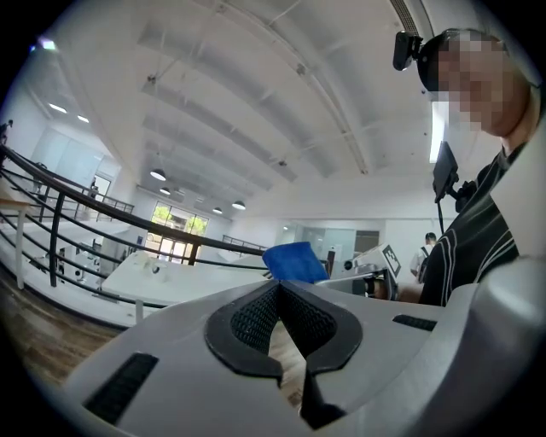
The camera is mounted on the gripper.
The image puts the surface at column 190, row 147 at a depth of 12 ft.
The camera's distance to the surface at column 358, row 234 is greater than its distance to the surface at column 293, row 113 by 8 ft.
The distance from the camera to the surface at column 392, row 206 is 8 ft.
